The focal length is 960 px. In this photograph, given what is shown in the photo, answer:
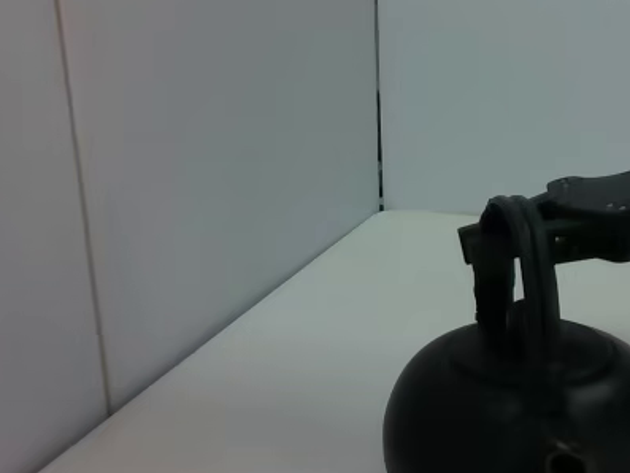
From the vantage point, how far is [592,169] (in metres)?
0.831

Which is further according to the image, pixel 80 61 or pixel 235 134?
pixel 235 134

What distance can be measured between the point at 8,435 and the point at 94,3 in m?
0.234

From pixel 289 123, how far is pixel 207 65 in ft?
0.408

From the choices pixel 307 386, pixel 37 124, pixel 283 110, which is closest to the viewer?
pixel 37 124

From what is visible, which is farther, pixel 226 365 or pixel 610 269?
pixel 610 269

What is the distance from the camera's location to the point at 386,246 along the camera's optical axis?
83.5 centimetres

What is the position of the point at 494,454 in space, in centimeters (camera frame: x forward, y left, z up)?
(39.0, -7.2, -8.8)

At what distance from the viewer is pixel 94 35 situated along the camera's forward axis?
1.755 ft

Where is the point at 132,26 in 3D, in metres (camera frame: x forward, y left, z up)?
(0.563, 0.105, 0.122)

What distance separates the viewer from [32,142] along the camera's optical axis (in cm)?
50.6

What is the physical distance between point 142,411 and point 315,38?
1.084 feet

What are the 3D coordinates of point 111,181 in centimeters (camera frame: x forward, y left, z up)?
(56.5, 11.7, 3.2)

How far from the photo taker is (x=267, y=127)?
71.7 cm

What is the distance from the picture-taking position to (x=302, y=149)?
77.1cm

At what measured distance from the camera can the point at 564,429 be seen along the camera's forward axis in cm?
38.5

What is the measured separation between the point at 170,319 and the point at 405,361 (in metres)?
0.156

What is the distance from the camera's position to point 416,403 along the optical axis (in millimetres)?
422

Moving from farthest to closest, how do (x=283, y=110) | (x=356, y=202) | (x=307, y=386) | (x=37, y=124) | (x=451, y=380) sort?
(x=356, y=202), (x=283, y=110), (x=307, y=386), (x=37, y=124), (x=451, y=380)

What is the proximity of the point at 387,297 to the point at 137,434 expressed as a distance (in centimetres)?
23.5

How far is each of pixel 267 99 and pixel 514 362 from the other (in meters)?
0.360

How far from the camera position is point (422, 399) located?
0.421 metres

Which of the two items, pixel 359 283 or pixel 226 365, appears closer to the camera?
pixel 226 365
